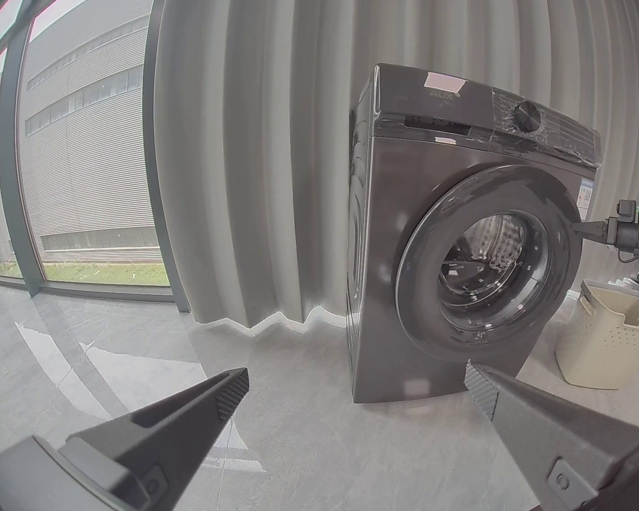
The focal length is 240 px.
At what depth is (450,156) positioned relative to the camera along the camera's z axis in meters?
0.343

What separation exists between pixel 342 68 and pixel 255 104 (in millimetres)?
296

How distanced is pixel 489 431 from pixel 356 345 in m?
0.499

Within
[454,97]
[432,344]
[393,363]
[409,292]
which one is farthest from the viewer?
[393,363]

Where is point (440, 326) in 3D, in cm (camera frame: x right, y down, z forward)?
(26.5, 16.0, 46.7)

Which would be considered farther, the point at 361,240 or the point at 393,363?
the point at 393,363

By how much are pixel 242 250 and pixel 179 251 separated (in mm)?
256

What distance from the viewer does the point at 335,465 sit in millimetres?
474

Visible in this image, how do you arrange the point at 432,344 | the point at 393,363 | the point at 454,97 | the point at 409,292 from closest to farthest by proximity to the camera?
the point at 454,97 → the point at 409,292 → the point at 432,344 → the point at 393,363

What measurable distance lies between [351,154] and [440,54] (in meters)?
0.523

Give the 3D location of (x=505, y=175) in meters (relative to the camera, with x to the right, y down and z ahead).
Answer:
(0.344, -0.152, 0.343)

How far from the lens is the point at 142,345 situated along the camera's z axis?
0.854 metres

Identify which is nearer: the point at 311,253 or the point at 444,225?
the point at 444,225

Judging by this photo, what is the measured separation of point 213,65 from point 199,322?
972 millimetres

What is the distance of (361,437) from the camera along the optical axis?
1.776 feet

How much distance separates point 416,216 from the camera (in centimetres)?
39.5

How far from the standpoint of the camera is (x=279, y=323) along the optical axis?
1.019 metres

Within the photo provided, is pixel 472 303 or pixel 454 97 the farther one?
pixel 472 303

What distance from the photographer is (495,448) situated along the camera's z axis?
423 mm

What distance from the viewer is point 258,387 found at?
2.342 ft

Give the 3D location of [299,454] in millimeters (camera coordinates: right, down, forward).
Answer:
(-68, 520, 507)

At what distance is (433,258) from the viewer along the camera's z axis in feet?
1.301

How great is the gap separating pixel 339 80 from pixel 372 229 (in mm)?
542
